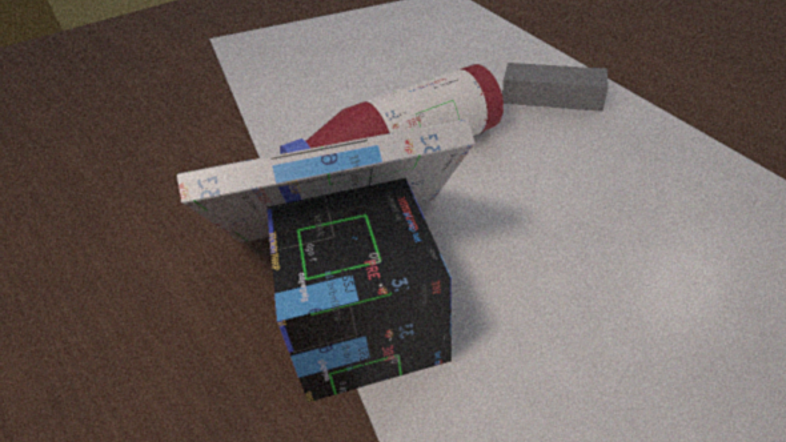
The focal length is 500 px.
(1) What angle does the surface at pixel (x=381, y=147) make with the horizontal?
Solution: 39°
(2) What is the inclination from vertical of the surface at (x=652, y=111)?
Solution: 89°
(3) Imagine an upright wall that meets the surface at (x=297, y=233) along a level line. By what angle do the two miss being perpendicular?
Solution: 0°
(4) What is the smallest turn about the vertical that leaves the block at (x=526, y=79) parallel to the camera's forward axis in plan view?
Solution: 70°
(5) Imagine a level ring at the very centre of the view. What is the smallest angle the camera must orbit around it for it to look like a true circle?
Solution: 48°
